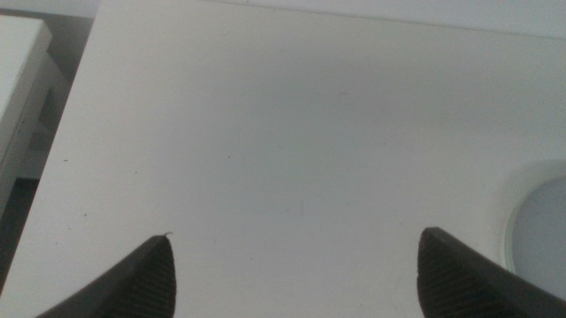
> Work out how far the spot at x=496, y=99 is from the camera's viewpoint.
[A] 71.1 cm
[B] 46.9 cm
[B] 46.9 cm
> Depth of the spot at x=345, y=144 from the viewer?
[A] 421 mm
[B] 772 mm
[A] 421 mm
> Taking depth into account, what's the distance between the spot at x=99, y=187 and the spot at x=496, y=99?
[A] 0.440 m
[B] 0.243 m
[A] 0.440 m
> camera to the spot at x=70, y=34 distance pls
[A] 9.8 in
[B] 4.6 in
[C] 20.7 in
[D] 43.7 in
[C] 20.7 in
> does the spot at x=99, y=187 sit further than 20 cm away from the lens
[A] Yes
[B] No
[A] Yes
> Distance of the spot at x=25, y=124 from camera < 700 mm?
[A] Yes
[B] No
[A] Yes
